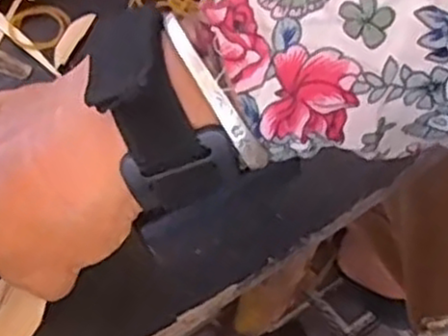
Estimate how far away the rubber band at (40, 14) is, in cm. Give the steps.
Edges: (17, 10), (54, 47)
True size ~ 2.9 cm
Size in the image = sqrt((54 - 17)**2 + (47 - 10)**2) = 52 px
Focal length ~ 730 px
Distance from the camera = focal length * true size / size in the image = 730 * 2.9 / 52 = 40.7 cm
